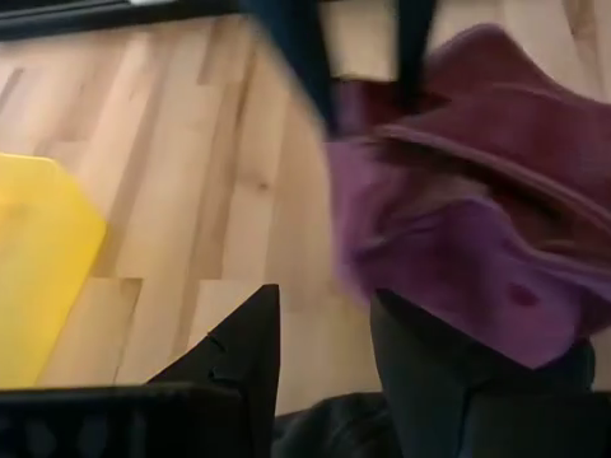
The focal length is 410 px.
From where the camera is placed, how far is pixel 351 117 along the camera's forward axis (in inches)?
4.95

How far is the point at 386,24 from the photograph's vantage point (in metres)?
0.364

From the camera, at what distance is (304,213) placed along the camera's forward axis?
28.9 cm

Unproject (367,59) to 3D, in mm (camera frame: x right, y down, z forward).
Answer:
(52, -143, 349)

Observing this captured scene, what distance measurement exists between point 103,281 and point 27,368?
0.240 ft

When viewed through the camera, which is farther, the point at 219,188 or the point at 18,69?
the point at 18,69

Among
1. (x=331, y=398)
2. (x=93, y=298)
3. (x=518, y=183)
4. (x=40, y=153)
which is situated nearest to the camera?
(x=518, y=183)

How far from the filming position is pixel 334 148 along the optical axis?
0.434 ft

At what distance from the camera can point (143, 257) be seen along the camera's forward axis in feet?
0.963

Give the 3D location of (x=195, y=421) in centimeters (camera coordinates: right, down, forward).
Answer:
(-1.0, 1.8, 3.7)

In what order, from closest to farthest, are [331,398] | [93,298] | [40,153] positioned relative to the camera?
[331,398] < [93,298] < [40,153]

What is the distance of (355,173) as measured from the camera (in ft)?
0.432

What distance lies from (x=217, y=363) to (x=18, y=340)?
0.948 ft

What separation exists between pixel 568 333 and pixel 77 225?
0.984 feet

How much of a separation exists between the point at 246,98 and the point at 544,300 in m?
0.286

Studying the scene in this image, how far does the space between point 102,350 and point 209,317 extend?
0.075 metres

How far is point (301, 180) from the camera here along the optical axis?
0.303 metres

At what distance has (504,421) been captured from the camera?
0.052m

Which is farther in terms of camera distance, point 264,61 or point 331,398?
point 264,61

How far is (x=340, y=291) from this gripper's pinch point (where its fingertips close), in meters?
0.152

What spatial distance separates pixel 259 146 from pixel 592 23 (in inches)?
10.96

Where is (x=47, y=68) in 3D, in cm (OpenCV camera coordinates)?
(-26.7, -16.7, 41.6)

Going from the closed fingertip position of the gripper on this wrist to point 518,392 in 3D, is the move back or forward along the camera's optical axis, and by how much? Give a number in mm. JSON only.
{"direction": "back", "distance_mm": 52}

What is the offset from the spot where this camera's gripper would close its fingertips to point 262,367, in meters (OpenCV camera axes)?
(-0.014, 0.004, -0.038)

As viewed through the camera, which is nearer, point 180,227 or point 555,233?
point 555,233

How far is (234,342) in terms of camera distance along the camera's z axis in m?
0.072

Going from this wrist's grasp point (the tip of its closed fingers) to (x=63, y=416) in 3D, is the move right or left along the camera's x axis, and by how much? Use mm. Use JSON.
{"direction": "left", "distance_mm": 28}
